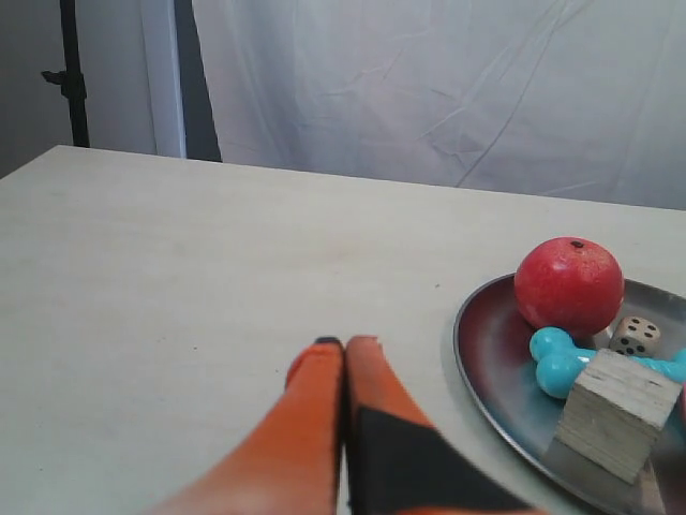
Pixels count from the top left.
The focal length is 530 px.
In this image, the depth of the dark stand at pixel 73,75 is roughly 73.5 cm.
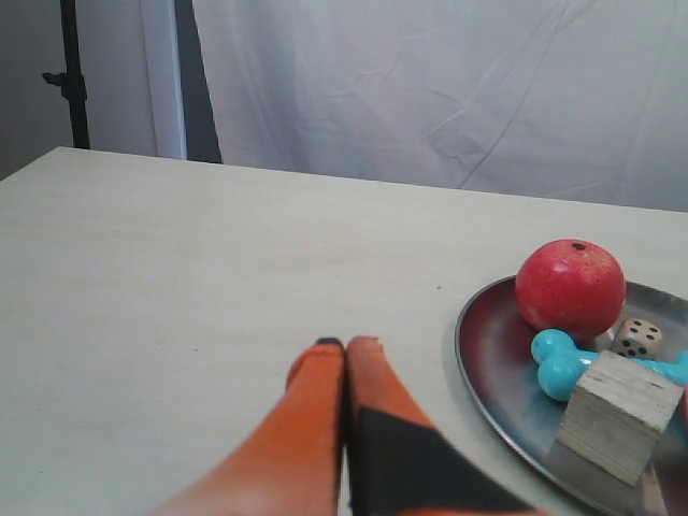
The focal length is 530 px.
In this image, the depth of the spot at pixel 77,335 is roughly 40.4 cm.
